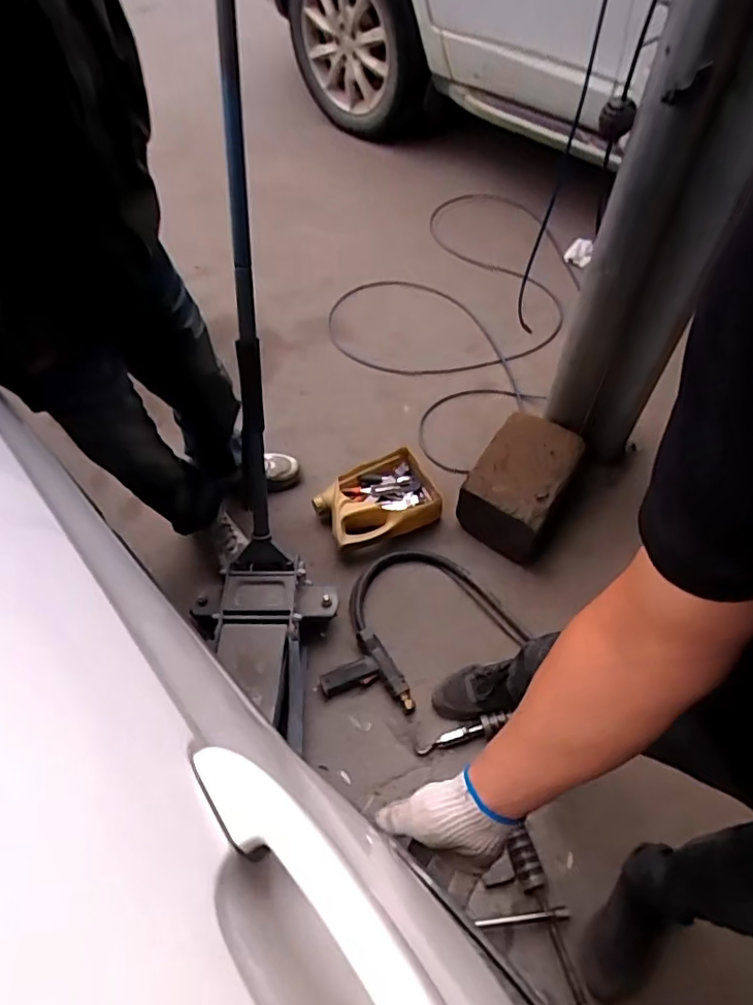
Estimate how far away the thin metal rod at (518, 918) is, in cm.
103.4
